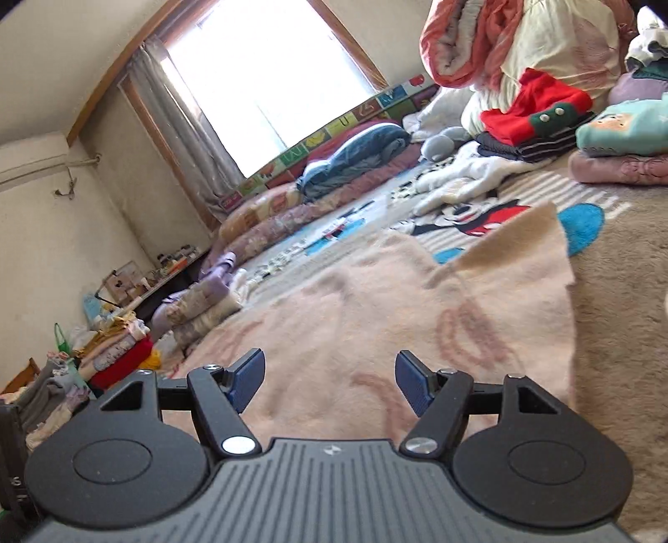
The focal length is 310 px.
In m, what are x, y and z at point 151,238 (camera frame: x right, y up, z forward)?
(-1.477, 0.359, 2.258)

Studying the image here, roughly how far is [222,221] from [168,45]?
1476mm

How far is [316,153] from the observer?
165.5cm

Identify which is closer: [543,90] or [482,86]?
[543,90]

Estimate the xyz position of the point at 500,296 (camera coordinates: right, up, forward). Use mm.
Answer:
(119, -10, 194)

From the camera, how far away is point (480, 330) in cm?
18.3

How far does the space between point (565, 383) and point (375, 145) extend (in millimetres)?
1325

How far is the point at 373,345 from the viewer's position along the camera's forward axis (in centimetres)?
24.8

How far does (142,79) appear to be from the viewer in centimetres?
159.3

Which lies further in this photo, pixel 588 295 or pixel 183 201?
pixel 183 201

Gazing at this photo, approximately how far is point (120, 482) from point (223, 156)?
6.709ft

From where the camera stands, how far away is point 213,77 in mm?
1664

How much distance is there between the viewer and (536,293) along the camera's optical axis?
0.17 metres

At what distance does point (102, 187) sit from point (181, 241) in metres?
0.99

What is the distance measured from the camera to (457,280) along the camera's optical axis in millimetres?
243

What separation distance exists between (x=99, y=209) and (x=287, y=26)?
79.35 inches

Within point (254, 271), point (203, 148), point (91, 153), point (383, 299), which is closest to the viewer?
point (383, 299)

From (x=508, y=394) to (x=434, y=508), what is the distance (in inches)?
1.80

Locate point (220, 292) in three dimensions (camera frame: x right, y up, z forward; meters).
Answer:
(-0.244, -0.024, 0.663)

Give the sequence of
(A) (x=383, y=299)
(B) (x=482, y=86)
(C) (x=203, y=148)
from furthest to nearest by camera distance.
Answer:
(C) (x=203, y=148)
(B) (x=482, y=86)
(A) (x=383, y=299)

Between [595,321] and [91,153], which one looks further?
[91,153]

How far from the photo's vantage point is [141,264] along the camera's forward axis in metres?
2.24

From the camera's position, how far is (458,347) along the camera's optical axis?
0.19 metres
